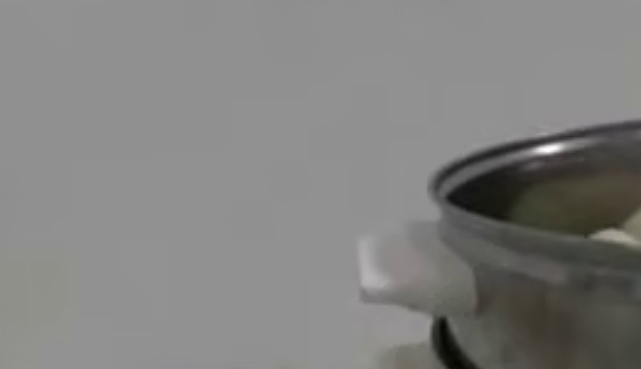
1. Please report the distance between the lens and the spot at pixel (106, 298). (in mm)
687 millimeters.
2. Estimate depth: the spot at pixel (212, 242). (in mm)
683 millimeters.
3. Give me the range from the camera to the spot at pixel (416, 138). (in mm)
678 millimeters.
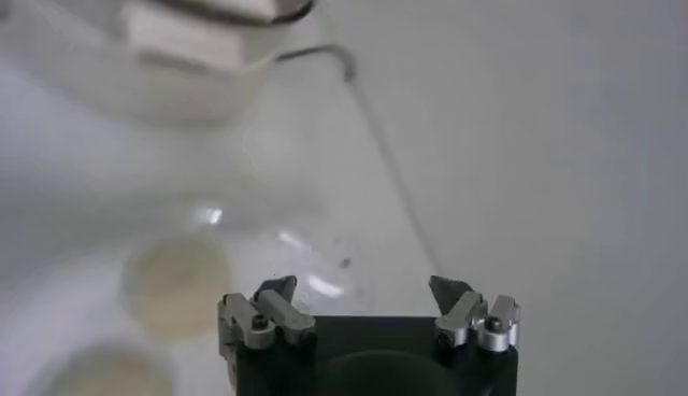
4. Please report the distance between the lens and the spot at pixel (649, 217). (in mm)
341 millimeters.
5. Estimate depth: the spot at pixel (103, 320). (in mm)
255 millimeters.
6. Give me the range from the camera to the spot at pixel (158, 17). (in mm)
274 millimeters.
